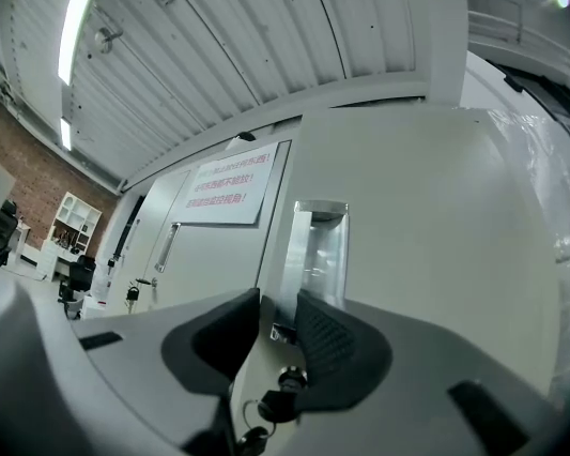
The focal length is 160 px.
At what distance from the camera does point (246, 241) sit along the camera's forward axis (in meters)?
0.197

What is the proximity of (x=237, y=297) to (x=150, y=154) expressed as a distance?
3.094 meters

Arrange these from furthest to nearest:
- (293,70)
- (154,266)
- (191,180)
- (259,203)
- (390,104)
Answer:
(293,70)
(390,104)
(191,180)
(154,266)
(259,203)

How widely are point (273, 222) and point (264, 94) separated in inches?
55.04

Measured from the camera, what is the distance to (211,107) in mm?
1209

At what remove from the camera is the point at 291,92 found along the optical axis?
3.379ft

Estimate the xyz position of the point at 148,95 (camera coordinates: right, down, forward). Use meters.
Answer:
(-1.418, -1.335, 1.027)

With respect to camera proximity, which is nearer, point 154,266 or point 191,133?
point 154,266

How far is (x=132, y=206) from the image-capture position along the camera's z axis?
281.2cm

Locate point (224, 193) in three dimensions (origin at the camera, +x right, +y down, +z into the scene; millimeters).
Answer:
(-102, -57, 256)

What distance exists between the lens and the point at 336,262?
120 mm

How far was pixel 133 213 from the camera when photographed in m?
2.811

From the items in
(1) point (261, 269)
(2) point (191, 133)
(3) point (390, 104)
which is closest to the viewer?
(1) point (261, 269)

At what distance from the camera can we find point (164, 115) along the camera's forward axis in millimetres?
1278

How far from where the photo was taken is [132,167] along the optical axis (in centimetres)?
239.7

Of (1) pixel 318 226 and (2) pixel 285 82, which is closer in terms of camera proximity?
(1) pixel 318 226

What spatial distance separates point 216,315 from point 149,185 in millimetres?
3611

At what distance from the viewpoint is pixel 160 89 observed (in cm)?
98.3

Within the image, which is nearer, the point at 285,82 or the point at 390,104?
the point at 390,104

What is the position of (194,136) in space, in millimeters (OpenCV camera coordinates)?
(-1081, -1071, 1578)

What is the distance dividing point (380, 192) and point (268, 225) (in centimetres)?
12.3

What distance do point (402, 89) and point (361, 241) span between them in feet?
3.951

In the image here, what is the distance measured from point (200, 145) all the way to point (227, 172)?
1.600m
